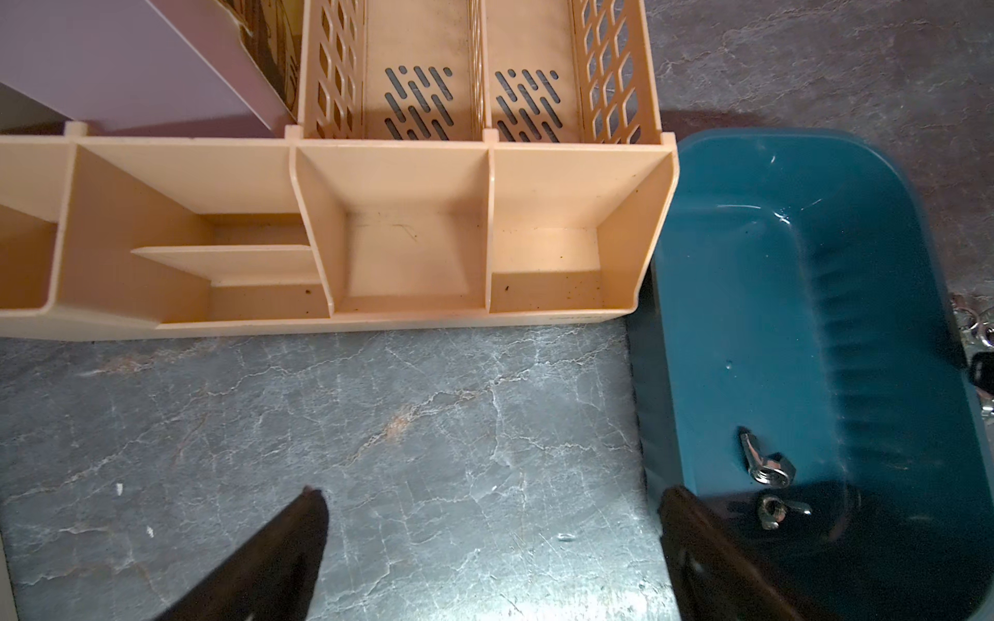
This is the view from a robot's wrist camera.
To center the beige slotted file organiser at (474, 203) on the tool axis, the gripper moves 1 centimeter to the left and 5 centimeters up.
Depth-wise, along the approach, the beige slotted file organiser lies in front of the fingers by 13 centimeters.
